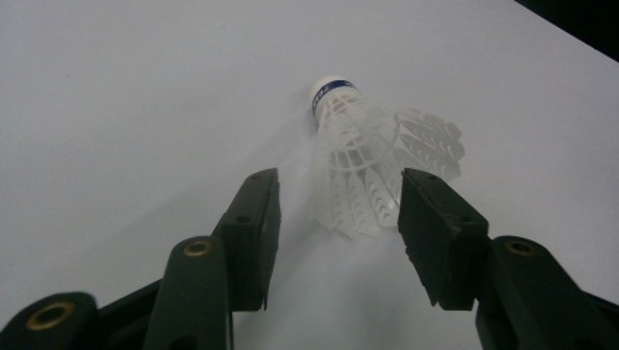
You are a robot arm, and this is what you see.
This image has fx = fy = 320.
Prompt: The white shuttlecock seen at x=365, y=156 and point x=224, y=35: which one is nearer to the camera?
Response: The white shuttlecock seen at x=365, y=156

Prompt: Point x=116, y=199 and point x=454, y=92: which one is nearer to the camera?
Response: Point x=116, y=199

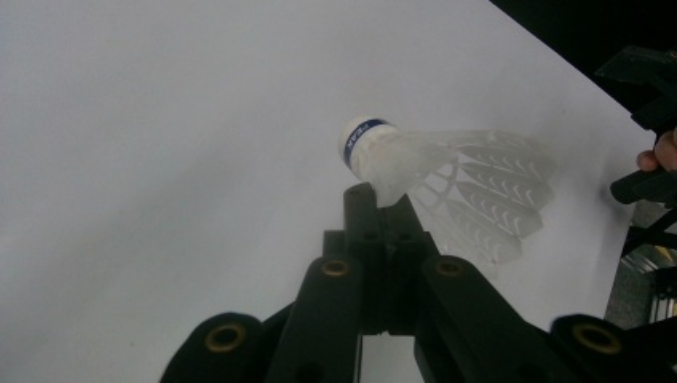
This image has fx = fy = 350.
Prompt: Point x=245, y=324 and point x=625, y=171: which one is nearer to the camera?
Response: Point x=245, y=324

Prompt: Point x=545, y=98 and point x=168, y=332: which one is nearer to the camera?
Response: Point x=168, y=332

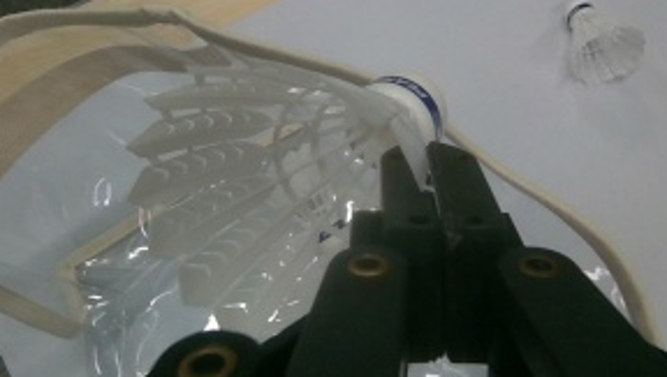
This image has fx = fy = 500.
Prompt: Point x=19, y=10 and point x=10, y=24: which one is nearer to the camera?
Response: Point x=10, y=24

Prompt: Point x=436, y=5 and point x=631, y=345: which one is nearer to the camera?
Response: Point x=631, y=345

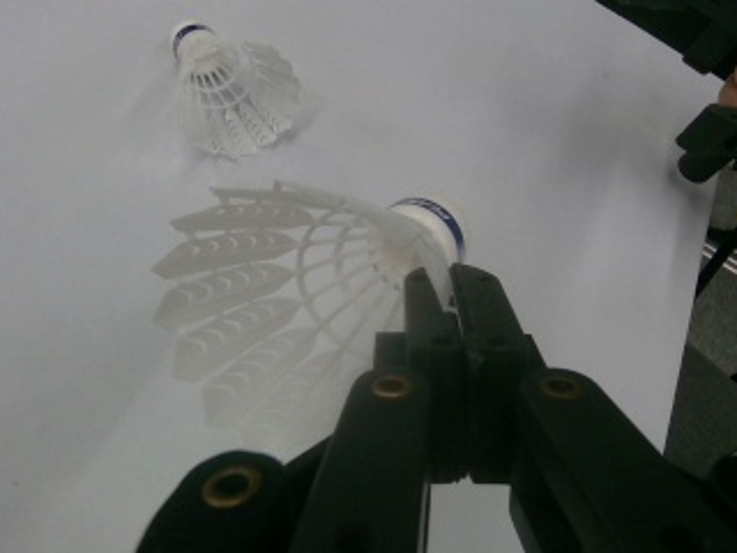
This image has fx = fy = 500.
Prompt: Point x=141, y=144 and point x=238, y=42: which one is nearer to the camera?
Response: Point x=141, y=144

